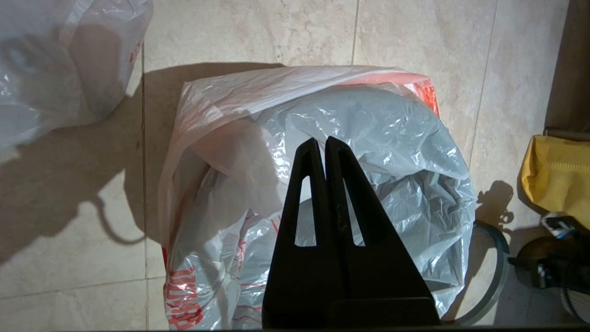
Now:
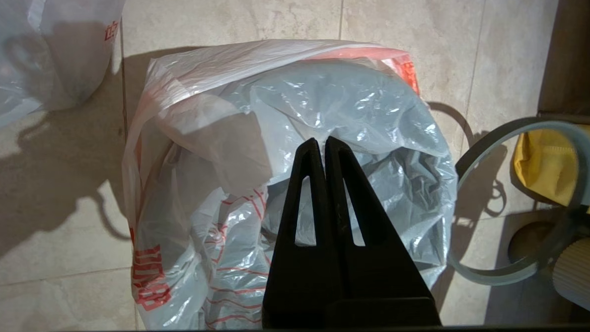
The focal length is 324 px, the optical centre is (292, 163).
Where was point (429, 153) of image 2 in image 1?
[449, 176]
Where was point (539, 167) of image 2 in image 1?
[546, 183]
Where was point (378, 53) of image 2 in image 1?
[401, 78]
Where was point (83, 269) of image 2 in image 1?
[97, 281]
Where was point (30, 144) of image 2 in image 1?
[51, 158]
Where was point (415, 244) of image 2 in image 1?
[433, 264]
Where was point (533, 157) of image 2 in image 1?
[540, 173]
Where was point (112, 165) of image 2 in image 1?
[130, 178]
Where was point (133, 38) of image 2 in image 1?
[154, 54]
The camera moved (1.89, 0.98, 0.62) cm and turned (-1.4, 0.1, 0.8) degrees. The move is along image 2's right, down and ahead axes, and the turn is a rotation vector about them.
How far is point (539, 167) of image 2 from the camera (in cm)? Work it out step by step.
Same point in image 1: (546, 183)
Lens distortion: small
Without the rotation = (546, 183) rotated by (1.4, -0.1, -0.8) degrees = (545, 172)
Shift in x = 545 − 539 = 6 px, too small to triangulate
Depth ≈ 66.6 cm
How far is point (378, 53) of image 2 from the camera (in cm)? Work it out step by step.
Same point in image 1: (401, 78)
Lens distortion: small
Without the rotation = (401, 78) rotated by (1.4, -0.1, -0.8) degrees = (400, 68)
Shift in x = 400 − 378 = 22 px
Pixels from centre = 400 − 292 = 108 px
Depth = (focal length × move right − pixels from centre × move ahead) / shift = (324 × 1.89 − 108 × 0.62) / 22 = (612.36 − 66.96) / 22 = 545.4 / 22 = 24.8 cm
